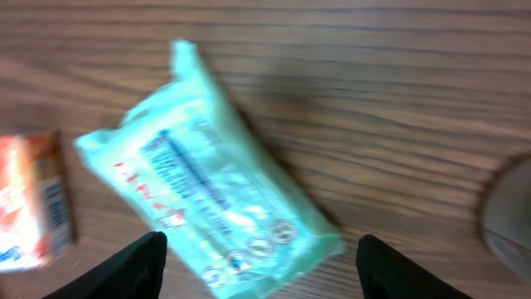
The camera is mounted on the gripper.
Operator: the move, not forward, that aims the claw at the packet at pixel [183, 162]? Answer in a sentence.
Robot: To line the gripper up with the packet at pixel [183, 162], it should move 0.038 m to the left and 0.012 m up.
